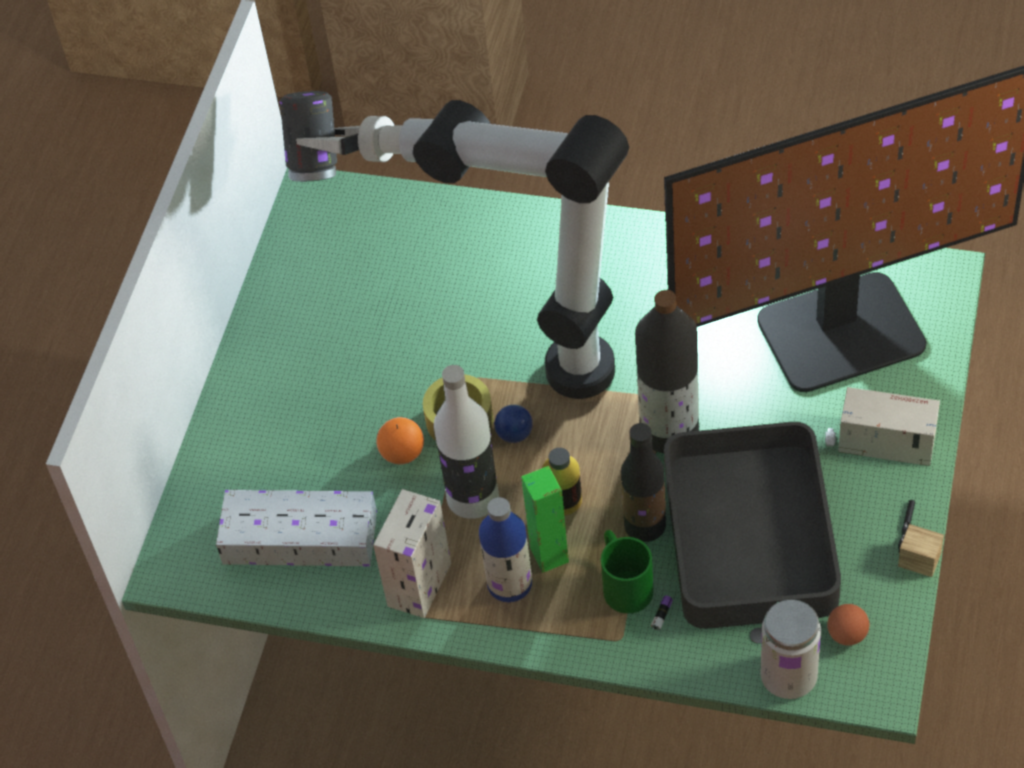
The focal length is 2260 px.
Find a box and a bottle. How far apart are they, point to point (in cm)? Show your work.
Box: at (888, 426), depth ≈ 321.1 cm
Bottle: at (505, 552), depth ≈ 306.9 cm
Difference across the image ≈ 57.0 cm
Depth difference = 321.1 - 306.9 = 14.2 cm
Total distance = sqrt(difference across the image^2 + depth difference^2) = sqrt(57.0^2 + 14.2^2) = 58.7 cm
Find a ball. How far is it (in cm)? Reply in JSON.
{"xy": [513, 423], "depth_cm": 329.3}
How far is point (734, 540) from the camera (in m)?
3.206
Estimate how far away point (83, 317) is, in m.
4.430
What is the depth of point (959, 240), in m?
3.323
